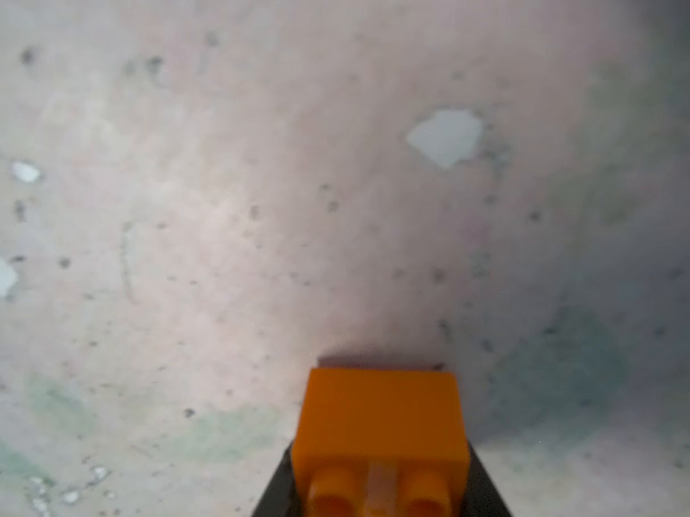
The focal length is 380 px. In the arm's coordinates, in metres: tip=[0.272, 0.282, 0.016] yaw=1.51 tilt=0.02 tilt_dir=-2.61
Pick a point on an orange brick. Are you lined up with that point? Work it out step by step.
Orange brick: pixel (379, 412)
Where the gripper would land: (371, 450)
Error right in the picture ≈ 0.002 m
Error up in the picture ≈ 0.023 m
Picture right, in the arm's axes = (cos(yaw), sin(yaw)) = (cos(1.51), sin(1.51)) = (0.061, 0.998)
Picture up, in the arm's axes = (-sin(yaw), cos(yaw)) = (-0.998, 0.061)
Move = error right × picture right + error up × picture up = 0.002 × (0.061, 0.998) + 0.023 × (-0.998, 0.061) = (-0.023, 0.003) m
Target = tip + move = (0.272, 0.282) + (-0.023, 0.003) = (0.249, 0.285) m
Length of the move = √((-0.023)² + 0.003²) = 0.023 m
Lined up (within 0.02 m)? 0.023 ≥ 0.02, so no
